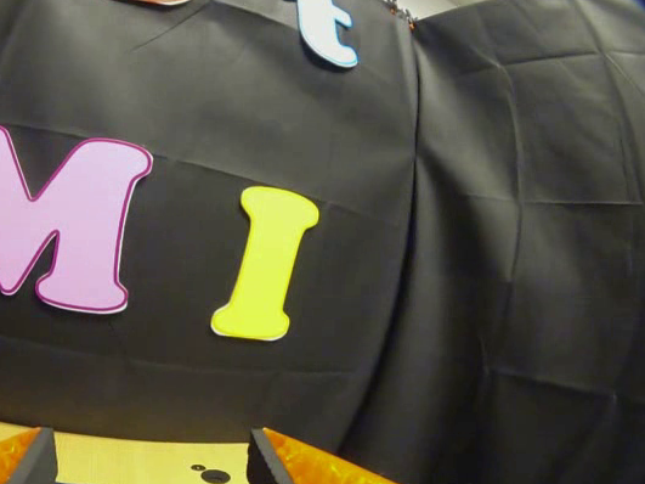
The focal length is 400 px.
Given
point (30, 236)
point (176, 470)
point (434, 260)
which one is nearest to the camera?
point (30, 236)

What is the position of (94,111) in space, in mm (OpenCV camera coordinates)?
(-309, -225, 463)

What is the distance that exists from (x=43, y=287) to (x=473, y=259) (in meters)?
0.822

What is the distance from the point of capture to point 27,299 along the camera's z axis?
1.444 feet

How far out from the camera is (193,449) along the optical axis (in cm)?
65.5

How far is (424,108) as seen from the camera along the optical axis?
0.881m

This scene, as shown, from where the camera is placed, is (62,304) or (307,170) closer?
(62,304)

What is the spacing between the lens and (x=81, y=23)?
0.431 metres

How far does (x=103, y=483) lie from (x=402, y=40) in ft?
4.081

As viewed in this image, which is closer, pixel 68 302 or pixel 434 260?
pixel 68 302

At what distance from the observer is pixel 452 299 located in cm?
83.9

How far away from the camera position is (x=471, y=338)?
0.797 meters

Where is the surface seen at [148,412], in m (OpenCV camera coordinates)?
(-0.287, 0.357, 0.591)

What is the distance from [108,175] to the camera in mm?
487

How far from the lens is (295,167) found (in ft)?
2.227

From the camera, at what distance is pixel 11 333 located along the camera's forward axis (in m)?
0.430

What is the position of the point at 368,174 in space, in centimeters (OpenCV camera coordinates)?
(10.2, -15.1, 79.1)

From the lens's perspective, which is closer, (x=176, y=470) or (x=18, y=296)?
(x=18, y=296)

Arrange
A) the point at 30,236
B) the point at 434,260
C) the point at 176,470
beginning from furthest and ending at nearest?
the point at 434,260 > the point at 176,470 > the point at 30,236

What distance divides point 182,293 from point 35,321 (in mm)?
242

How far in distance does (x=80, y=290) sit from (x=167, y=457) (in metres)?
0.415

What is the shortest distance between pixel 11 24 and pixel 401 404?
1.141 metres

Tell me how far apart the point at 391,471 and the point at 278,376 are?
0.448 metres
